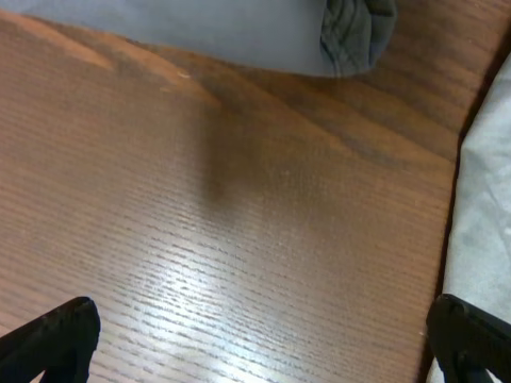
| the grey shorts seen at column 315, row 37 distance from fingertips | 0.109m |
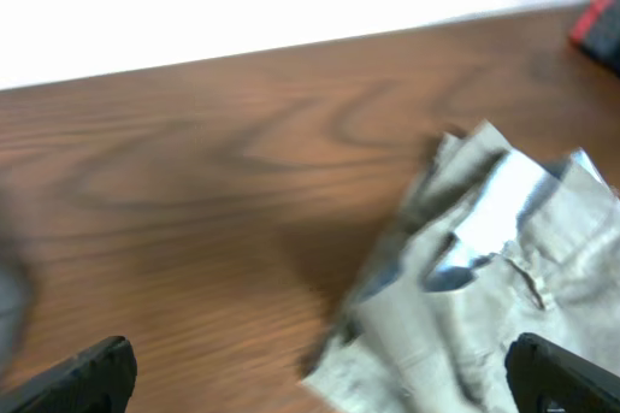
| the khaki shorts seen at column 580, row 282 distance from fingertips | 0.236m |
